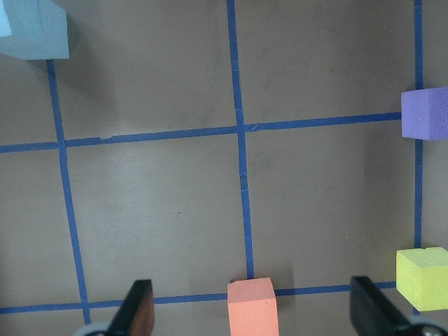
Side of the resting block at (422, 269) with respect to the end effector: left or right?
Right
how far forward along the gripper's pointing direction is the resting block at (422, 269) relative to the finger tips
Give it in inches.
9.2 inches
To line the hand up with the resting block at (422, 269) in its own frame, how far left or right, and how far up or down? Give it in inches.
9.1 inches right, 3.7 inches down
